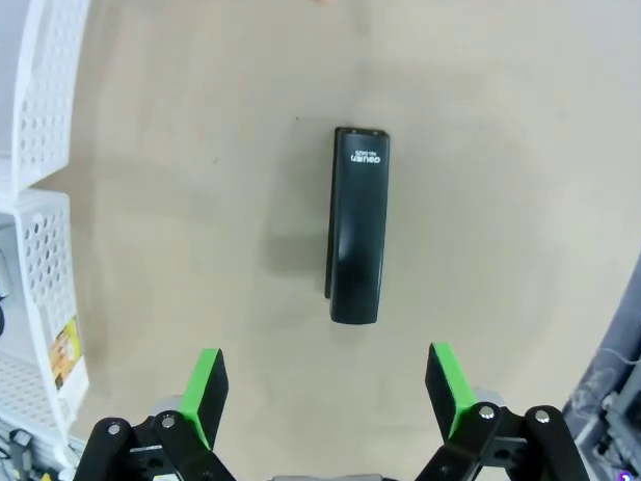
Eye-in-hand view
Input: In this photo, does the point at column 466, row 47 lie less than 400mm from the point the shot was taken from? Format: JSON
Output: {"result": true}
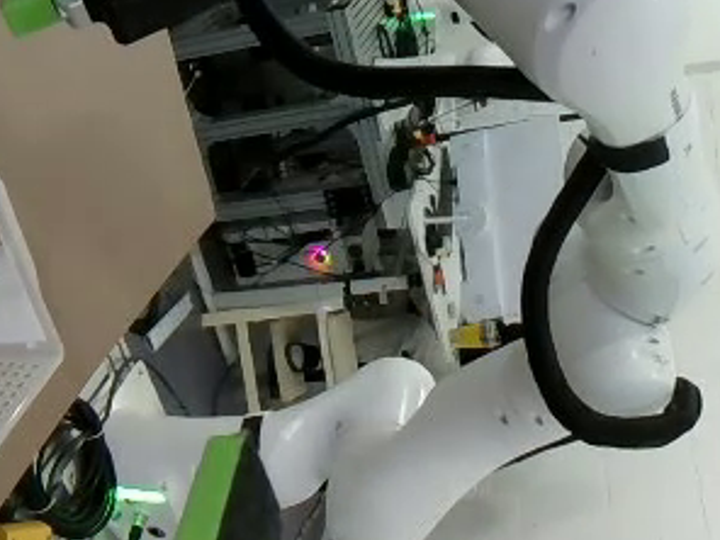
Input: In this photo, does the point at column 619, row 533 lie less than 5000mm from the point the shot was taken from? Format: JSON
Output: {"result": true}
